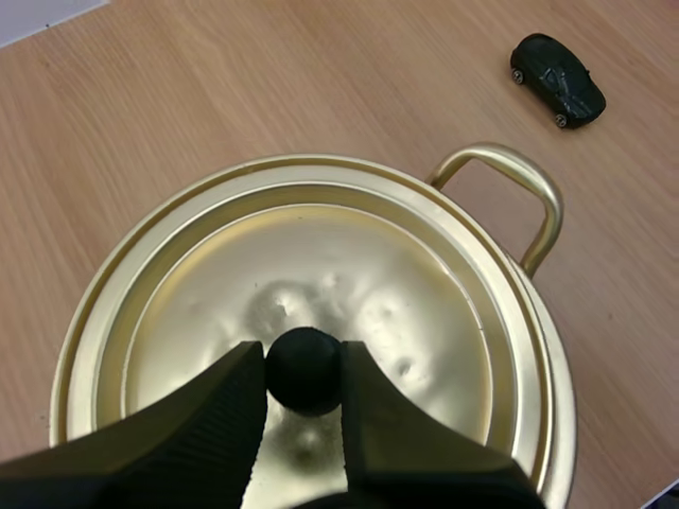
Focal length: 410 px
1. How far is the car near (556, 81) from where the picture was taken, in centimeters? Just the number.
24.9
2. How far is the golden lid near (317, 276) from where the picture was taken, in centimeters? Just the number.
15.4
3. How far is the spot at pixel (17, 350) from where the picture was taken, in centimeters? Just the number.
22.4
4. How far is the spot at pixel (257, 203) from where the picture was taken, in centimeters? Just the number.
15.6
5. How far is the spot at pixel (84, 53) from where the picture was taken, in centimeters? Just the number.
29.3
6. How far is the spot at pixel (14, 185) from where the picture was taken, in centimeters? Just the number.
25.8
